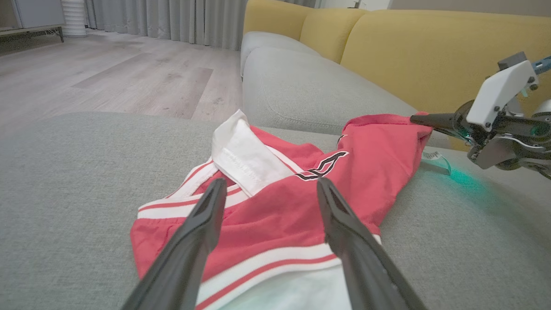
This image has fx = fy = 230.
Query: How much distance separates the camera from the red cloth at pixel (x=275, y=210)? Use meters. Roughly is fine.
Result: It's roughly 0.17 m from the lens.
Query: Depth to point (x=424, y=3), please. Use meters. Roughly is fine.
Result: Roughly 1.30 m from the viewpoint.
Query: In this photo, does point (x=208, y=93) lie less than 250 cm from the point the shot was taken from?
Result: yes
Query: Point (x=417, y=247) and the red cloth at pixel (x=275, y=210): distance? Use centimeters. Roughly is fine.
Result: Roughly 13 cm in a straight line.
